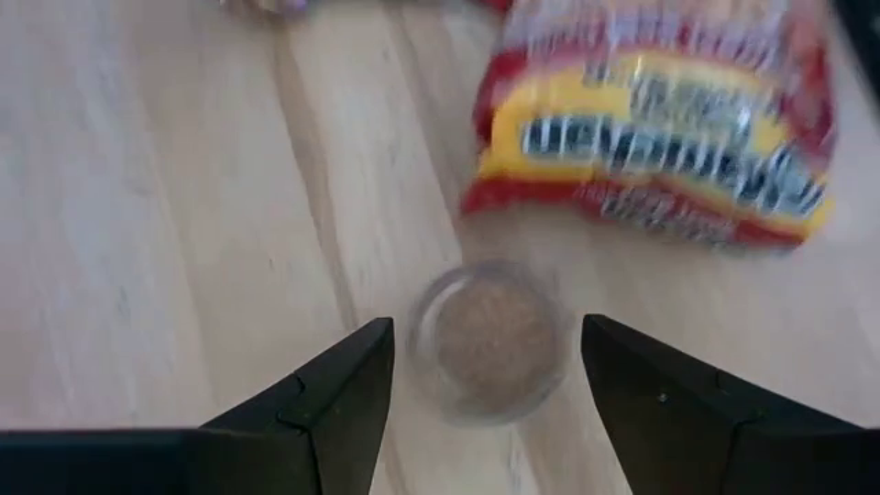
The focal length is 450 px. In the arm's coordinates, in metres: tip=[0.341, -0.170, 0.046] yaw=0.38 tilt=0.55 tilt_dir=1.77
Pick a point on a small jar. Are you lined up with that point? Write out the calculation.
Small jar: pixel (491, 334)
Spot straight below the gripper: (458, 333)
Gap right in the image ≈ 0.012 m
Gap up in the image ≈ 0.000 m
Image right, in the arm's axes = (cos(yaw), sin(yaw)) = (cos(0.38), sin(0.38)) = (0.929, 0.371)
Image up, in the arm's axes = (-sin(yaw), cos(yaw)) = (-0.371, 0.929)
Move = gap right × image right + gap up × image up = 0.012 × (0.929, 0.371) + 0.000 × (-0.371, 0.929) = (0.011, 0.004) m
Target = tip + move = (0.341, -0.170) + (0.011, 0.004) = (0.352, -0.166) m
Length of the move = √(0.011² + 0.004²) = 0.012 m
Lined up (within 0.02 m)? 0.012 < 0.02, so yes
